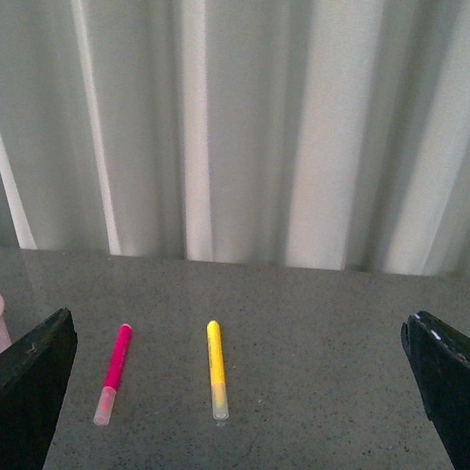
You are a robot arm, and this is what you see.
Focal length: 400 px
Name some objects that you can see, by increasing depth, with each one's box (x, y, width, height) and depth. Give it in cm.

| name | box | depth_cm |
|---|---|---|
| pink marker | [93, 323, 39, 103] | 43.1 |
| yellow marker | [207, 320, 21, 100] | 46.0 |

